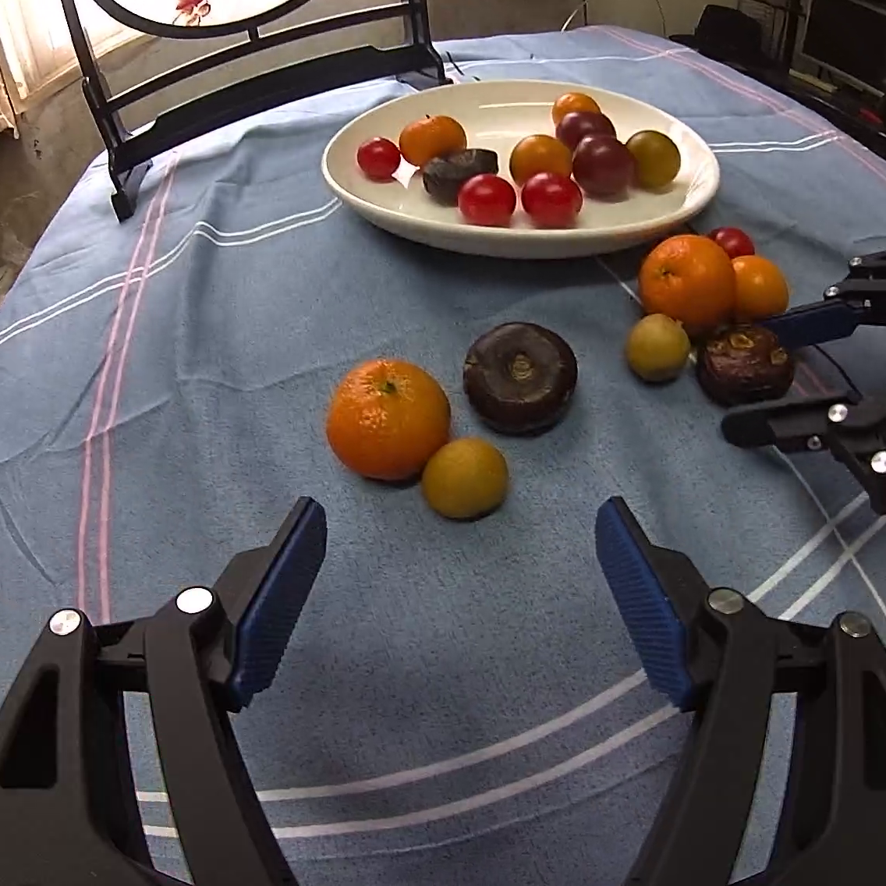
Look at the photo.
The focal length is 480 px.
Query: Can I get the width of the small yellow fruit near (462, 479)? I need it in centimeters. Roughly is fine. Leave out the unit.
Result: 3
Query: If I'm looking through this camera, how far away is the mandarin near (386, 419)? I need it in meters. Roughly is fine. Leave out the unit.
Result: 0.15
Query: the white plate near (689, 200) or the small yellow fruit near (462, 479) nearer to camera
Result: small yellow fruit
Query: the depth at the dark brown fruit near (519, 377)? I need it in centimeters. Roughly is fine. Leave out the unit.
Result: 17
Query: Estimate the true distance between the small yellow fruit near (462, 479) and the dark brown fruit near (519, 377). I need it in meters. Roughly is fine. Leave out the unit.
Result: 0.04
